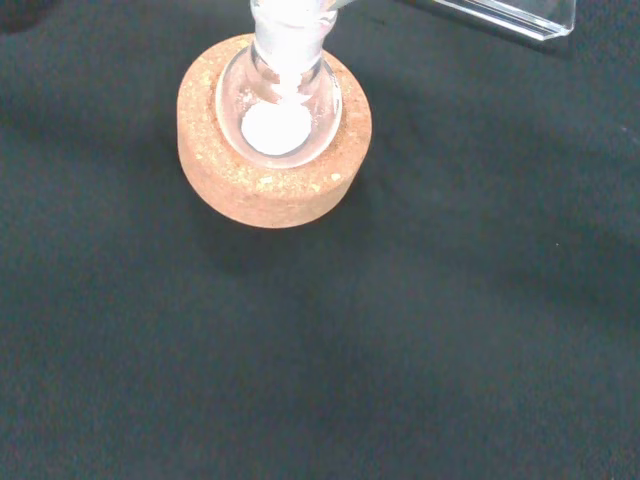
the little white powder seen at [277, 129] real width	0.028 m.
distance camera to the little white powder seen at [277, 129]	0.237 m.
